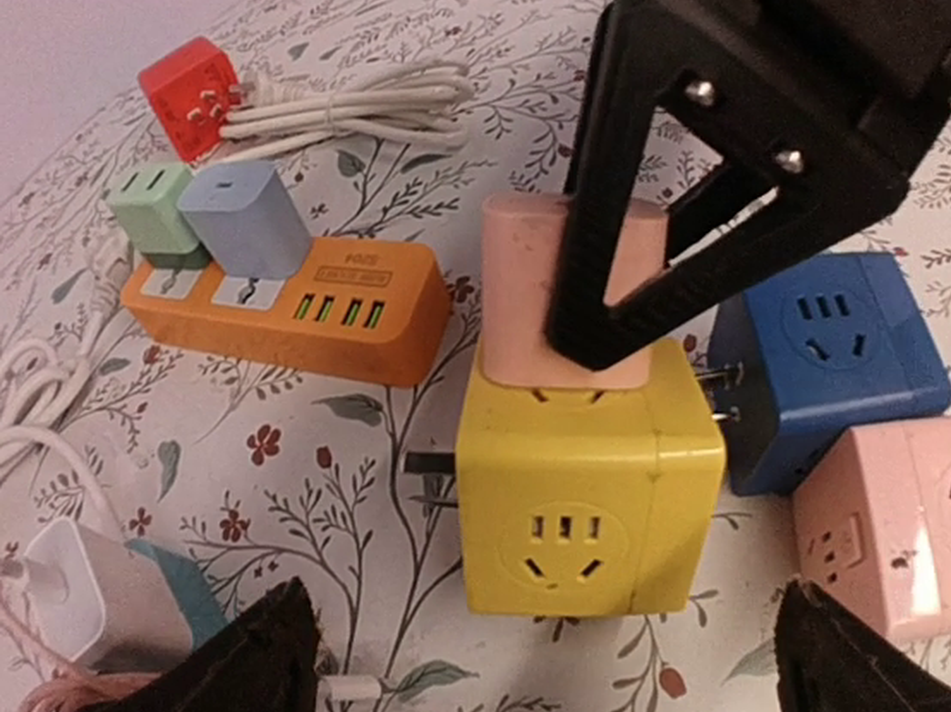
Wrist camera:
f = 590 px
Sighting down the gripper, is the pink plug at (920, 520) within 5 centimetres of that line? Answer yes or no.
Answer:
No.
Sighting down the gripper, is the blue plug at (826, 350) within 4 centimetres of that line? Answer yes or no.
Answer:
No.
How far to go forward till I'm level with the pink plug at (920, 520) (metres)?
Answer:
Roughly 0.025 metres.
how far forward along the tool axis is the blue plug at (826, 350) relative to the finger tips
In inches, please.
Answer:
Roughly 2.8 inches.
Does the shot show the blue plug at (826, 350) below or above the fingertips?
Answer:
Above.
